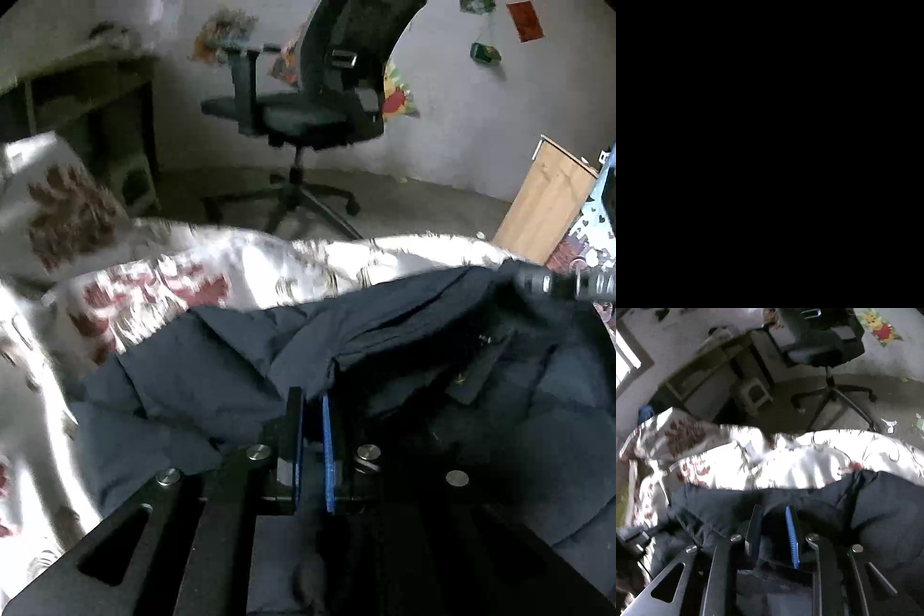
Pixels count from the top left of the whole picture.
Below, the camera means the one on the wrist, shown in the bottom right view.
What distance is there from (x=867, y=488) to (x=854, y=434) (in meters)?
0.14

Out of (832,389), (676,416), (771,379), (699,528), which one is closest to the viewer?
(699,528)

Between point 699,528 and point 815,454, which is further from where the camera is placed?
point 815,454

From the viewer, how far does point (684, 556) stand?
0.06 meters

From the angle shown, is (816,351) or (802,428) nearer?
(816,351)

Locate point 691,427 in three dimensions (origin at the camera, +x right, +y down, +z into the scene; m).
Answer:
(-0.275, -0.124, 0.448)

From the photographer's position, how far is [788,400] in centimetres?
121.6

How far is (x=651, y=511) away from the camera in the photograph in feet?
1.02

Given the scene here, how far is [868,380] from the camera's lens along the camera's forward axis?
98.4 cm

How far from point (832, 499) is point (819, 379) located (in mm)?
1480

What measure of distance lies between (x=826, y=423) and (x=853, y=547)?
948 mm

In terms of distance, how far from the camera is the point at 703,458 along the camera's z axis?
35.0 cm

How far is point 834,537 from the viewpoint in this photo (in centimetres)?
11.2

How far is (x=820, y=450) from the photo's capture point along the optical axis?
25.0cm

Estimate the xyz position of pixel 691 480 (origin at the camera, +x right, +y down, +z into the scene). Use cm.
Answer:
(-21.0, 4.6, 34.8)

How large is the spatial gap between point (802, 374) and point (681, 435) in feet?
4.66

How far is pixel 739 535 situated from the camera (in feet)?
0.26
